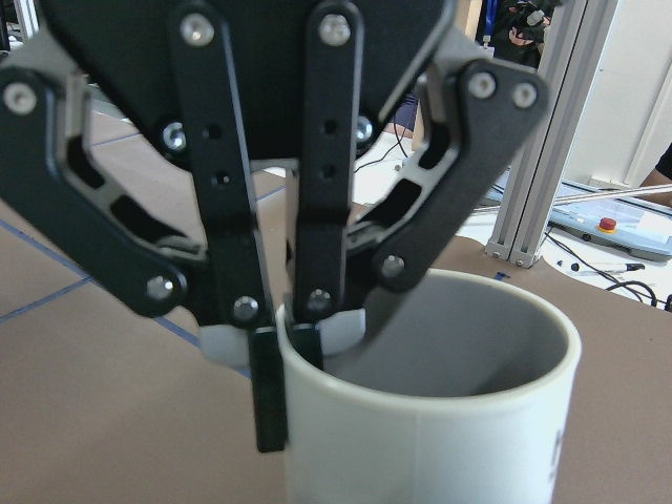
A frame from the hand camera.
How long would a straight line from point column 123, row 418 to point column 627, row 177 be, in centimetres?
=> 247.5 cm
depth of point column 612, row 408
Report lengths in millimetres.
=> 467 mm
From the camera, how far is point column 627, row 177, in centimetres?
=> 228.3 cm
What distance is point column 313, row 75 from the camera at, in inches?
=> 3.5 in
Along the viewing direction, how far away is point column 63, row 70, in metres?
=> 0.090 m
